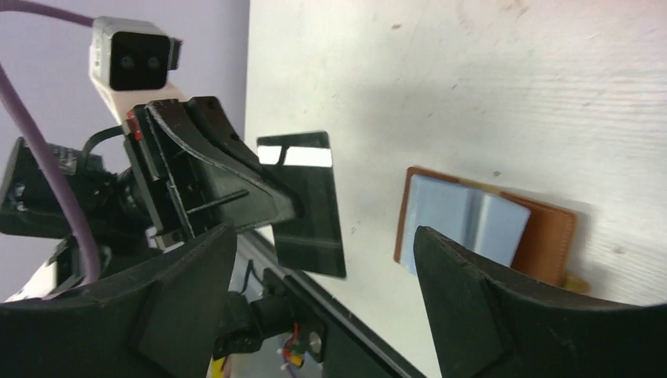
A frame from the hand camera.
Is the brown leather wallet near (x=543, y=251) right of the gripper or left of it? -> Right
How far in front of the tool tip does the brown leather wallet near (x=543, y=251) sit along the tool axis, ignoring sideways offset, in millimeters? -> 40 mm
